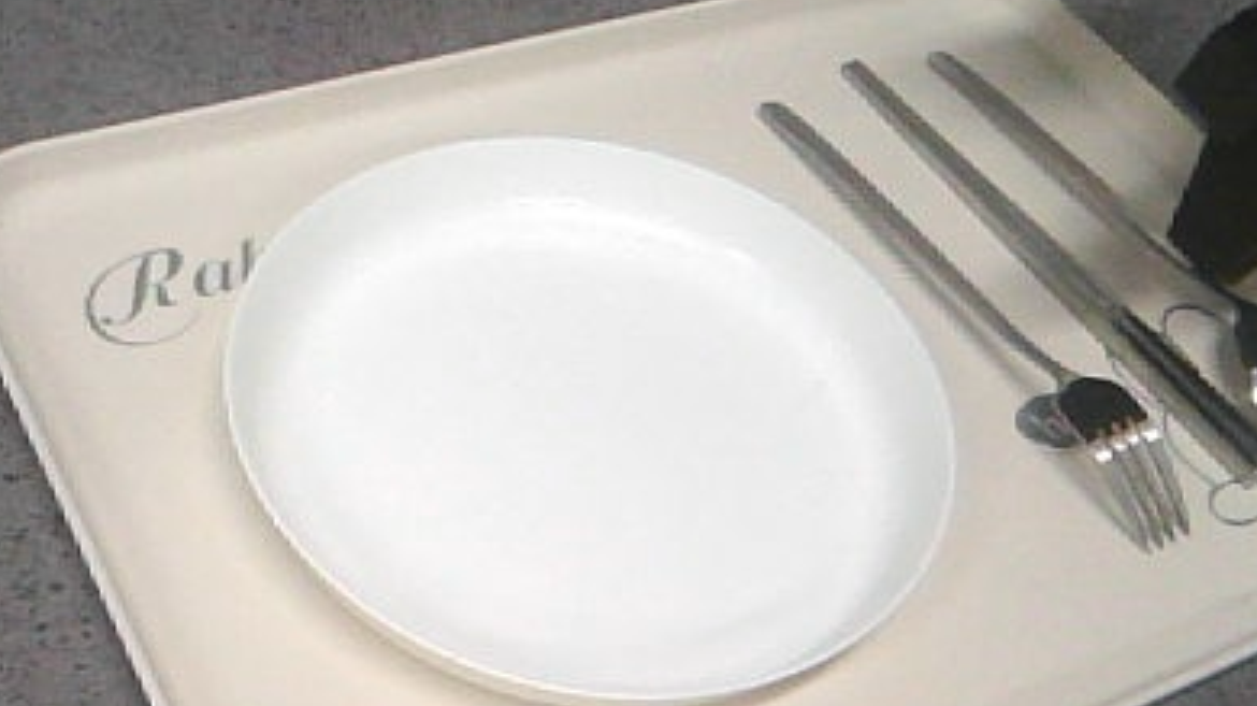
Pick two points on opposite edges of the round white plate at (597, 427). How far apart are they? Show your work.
Real span ≈ 18.1 cm
Edge pixels: (239, 307), (936, 539)
Span in pixels = √((936 − 239)² + (539 − 307)²) = 735 px
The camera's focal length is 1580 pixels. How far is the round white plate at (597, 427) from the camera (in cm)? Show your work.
Depth = focal length × real span ÷ span in pixels = 1580 × 18.1 ÷ 735 = 38.9 cm
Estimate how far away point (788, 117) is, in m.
0.492
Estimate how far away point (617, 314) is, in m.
0.429
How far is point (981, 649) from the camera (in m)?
0.383
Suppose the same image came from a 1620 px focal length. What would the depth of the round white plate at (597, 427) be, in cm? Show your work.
Depth = focal length × real span ÷ span in pixels = 1620 × 18.1 ÷ 735 = 39.9 cm
